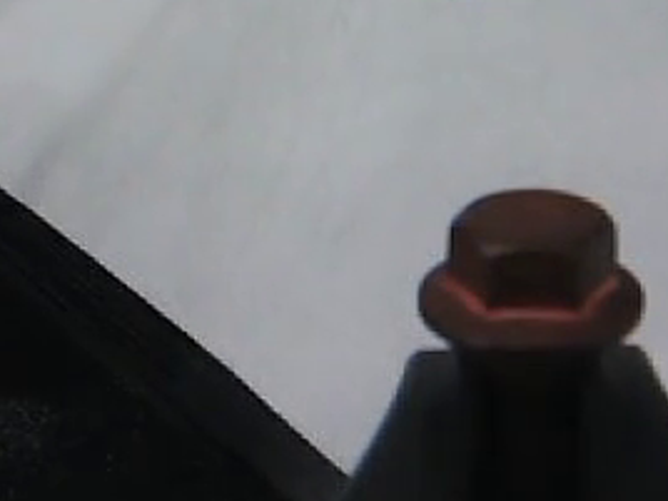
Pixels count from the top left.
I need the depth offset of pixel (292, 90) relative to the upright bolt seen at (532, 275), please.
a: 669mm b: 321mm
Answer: b
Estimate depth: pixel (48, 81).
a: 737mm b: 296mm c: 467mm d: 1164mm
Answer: c
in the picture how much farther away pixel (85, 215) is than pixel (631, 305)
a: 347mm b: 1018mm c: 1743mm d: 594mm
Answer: a
